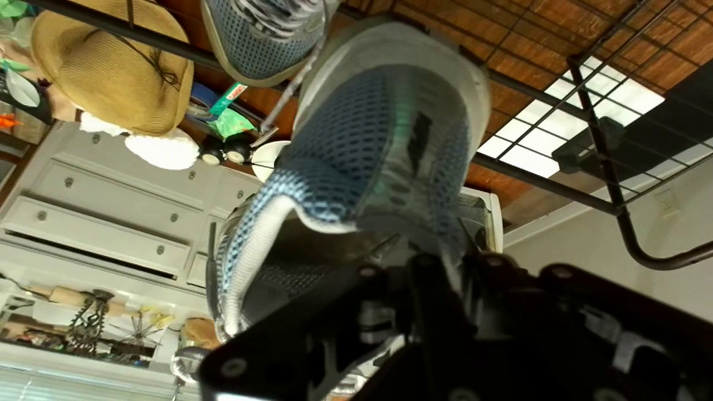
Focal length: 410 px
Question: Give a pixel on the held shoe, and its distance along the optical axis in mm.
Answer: (390, 127), 143 mm

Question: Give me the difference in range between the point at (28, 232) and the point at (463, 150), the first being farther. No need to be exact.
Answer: 1399 mm

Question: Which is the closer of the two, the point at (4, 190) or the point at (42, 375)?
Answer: The point at (4, 190)

